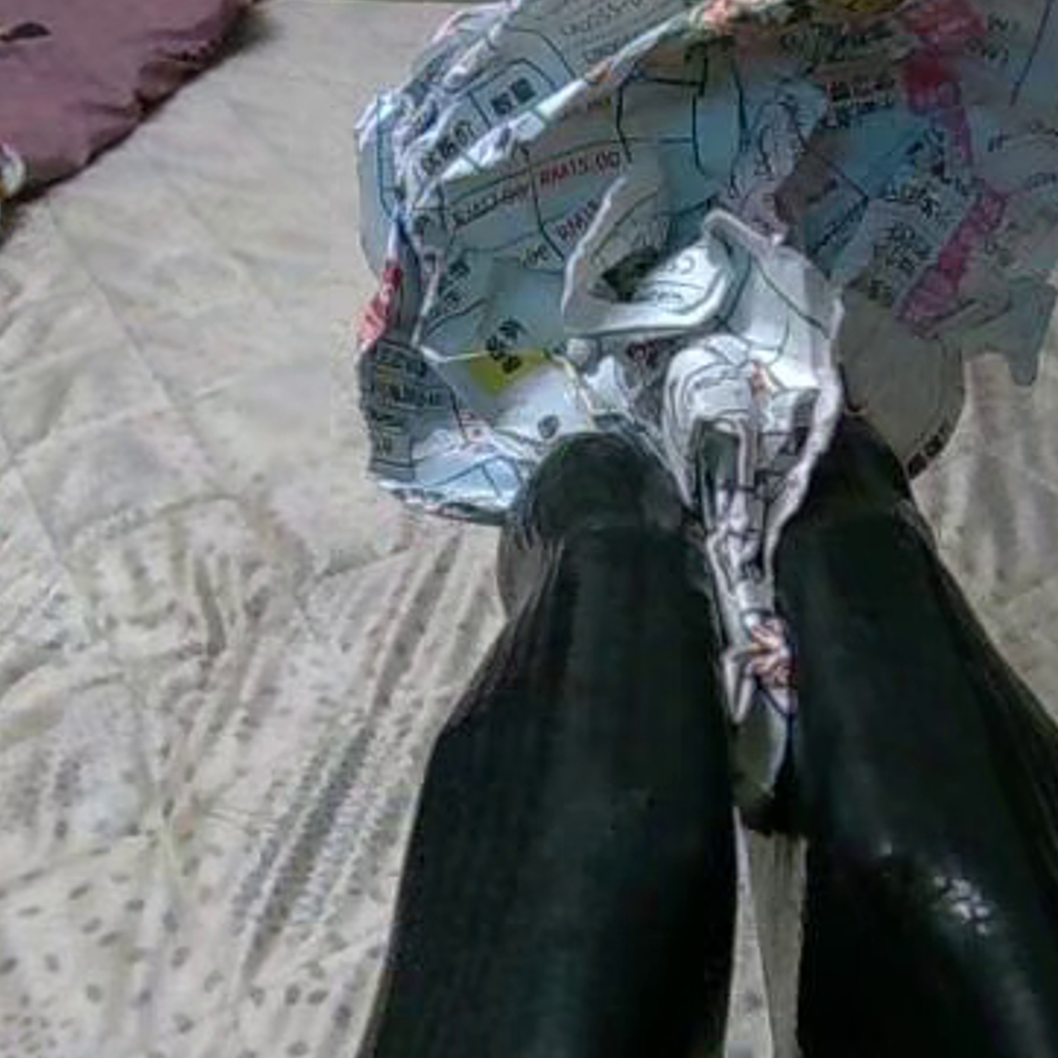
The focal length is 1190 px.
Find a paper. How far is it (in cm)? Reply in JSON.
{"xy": [770, 147], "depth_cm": 10.6}
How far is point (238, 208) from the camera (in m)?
0.90
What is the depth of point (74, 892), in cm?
46.6
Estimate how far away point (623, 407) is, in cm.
9.8
